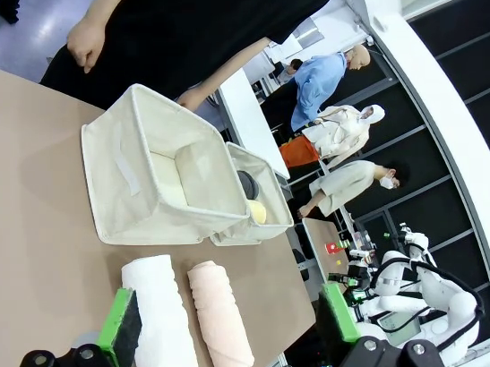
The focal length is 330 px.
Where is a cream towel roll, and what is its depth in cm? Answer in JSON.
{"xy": [223, 333], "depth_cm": 53.8}
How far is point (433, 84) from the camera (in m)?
3.13
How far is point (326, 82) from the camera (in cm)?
209.8
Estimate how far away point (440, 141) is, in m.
3.16
